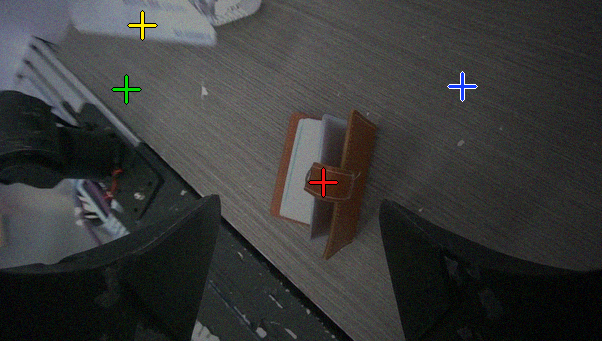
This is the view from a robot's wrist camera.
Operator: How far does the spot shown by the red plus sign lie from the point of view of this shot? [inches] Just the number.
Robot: 8.0
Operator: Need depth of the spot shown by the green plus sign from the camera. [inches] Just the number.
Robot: 16.4
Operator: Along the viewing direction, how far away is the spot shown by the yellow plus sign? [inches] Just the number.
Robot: 8.5
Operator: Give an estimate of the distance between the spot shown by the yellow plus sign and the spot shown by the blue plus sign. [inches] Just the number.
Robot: 9.7
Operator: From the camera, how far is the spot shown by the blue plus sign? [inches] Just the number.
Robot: 9.6
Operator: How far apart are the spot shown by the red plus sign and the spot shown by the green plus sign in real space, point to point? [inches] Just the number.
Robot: 13.9
